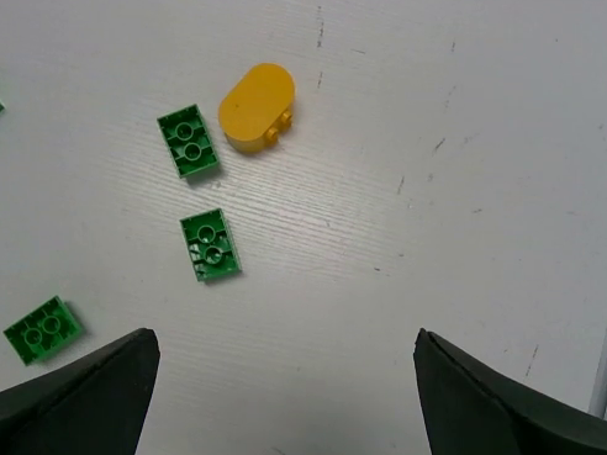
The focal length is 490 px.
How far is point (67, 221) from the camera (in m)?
0.375
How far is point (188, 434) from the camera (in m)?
0.376
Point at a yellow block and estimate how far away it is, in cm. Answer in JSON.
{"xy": [254, 112], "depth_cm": 34.8}
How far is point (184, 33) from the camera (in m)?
0.378
